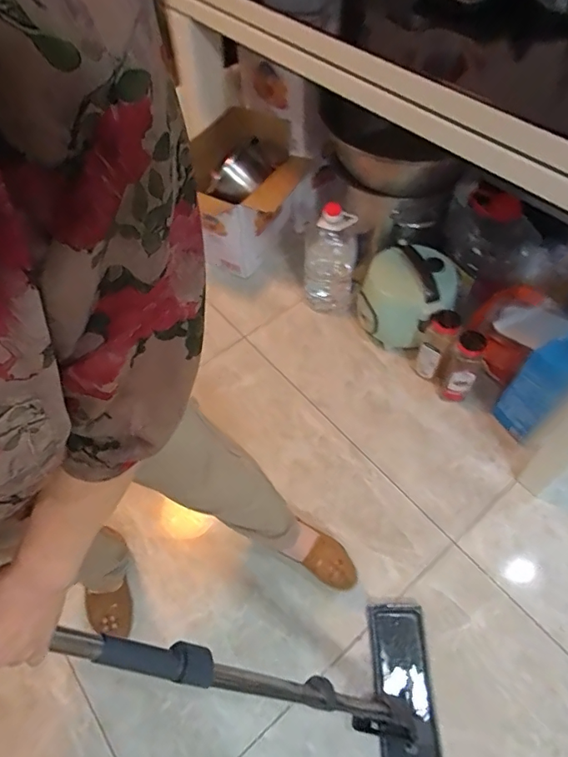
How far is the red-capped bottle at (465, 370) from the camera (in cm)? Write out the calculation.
Opposite edges: (476, 331), (448, 401)
Physical size ≈ 19.7 cm
Size in the image = sqrt((476 - 448)^2 + (401 - 331)^2) = 75 px
Focal length ≈ 470 px
Depth = focal length * physical size / size in the image = 470 * 19.7 / 75 = 123.5 cm
